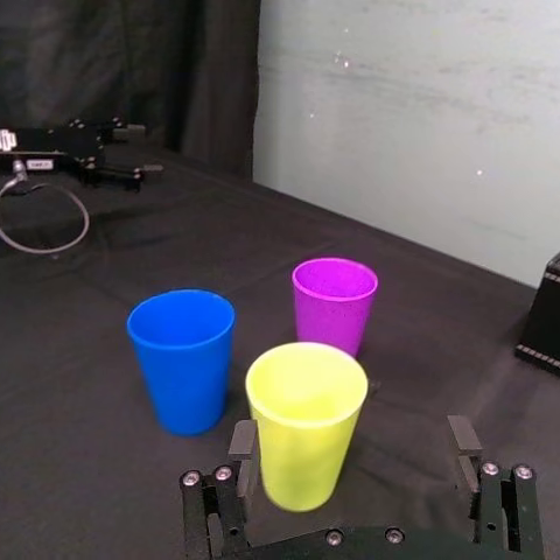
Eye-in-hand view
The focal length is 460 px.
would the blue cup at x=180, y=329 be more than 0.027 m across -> Yes.
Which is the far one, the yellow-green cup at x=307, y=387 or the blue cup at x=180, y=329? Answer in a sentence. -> The blue cup is farther.
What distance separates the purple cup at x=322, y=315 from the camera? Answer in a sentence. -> I'd estimate 0.328 m.
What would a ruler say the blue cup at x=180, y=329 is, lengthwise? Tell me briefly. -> 0.094 m, roughly.
